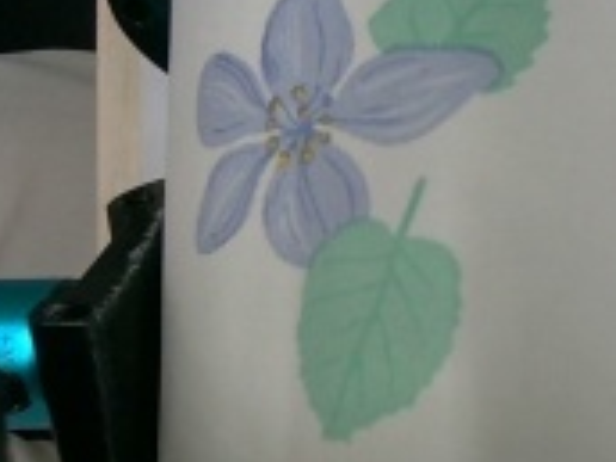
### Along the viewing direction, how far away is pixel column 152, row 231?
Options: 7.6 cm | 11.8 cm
7.6 cm

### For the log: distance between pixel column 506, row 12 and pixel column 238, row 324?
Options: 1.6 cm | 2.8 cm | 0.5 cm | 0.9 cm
2.8 cm

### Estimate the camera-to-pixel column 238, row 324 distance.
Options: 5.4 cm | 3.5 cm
5.4 cm

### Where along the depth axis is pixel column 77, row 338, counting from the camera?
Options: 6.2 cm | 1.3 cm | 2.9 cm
6.2 cm

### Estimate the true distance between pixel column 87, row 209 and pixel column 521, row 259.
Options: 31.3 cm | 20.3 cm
31.3 cm

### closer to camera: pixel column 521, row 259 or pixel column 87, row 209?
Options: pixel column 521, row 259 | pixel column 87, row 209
pixel column 521, row 259

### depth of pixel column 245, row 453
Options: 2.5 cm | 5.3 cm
5.3 cm

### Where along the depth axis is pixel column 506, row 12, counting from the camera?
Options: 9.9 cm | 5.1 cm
5.1 cm

